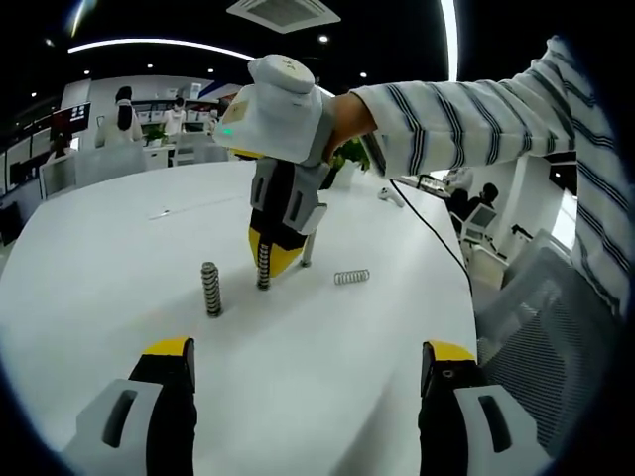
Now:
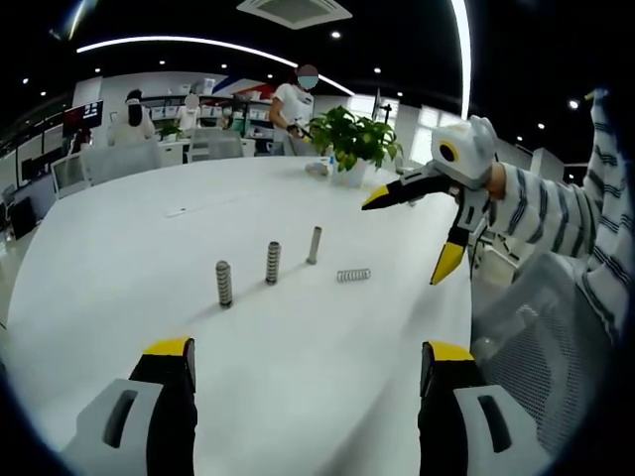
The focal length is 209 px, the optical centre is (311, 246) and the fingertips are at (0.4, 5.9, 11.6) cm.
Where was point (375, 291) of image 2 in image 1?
[375, 292]
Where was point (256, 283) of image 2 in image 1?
[247, 288]
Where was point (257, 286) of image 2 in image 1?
[248, 291]
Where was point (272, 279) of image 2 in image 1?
[264, 283]
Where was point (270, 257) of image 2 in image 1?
[261, 261]
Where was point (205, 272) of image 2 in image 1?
[191, 276]
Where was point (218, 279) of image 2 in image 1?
[205, 283]
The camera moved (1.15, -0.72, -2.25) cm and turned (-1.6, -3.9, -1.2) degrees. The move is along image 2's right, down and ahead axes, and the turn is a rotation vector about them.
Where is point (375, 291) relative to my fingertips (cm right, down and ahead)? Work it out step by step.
Match in image 1: (375, 292)
Lens distortion: small
Corrected for the turn = (375, 292) rotated by (1.6, 3.9, 1.2) degrees = (390, 288)
Parallax in x = 390 - 375 = 15 px
Pixels from centre = 390 - 311 = 79 px
Depth = (focal length · move right - pixels from centre · move ahead) / parallax = (209 · 1.15 - 79 · (-2.25)) / 15 = (240.35 - (-177.75)) / 15 = 418.1 / 15 = 27.9 cm
Right of the camera ≈ 9.0 cm
Down from the camera ≈ 6.3 cm
Offset = (right, down, depth) - fingertips = (9.0, 6.3, 27.9) - (0.4, 5.9, 11.6) = (8.6, 0.4, 16.3) cm
Would closing now pinch that exact spot? no
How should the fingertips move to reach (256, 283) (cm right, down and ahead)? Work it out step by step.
Match in image 1: (247, 288)
Lens distortion: small
Corrected for the turn = (247, 288) rotated by (1.6, 3.9, 1.2) degrees = (262, 280)
Parallax in x = 262 - 256 = 6 px, too small to triangulate
Depth by eye ≈ 26.1 cm
Right of the camera ≈ -7.1 cm
Down from the camera ≈ 4.8 cm
Offset = (right, down, depth) - fingertips = (-7.1, 4.8, 26.1) - (0.4, 5.9, 11.6) = (-7.5, -1.1, 14.5) cm
Would closing now pinch that exact spot? no
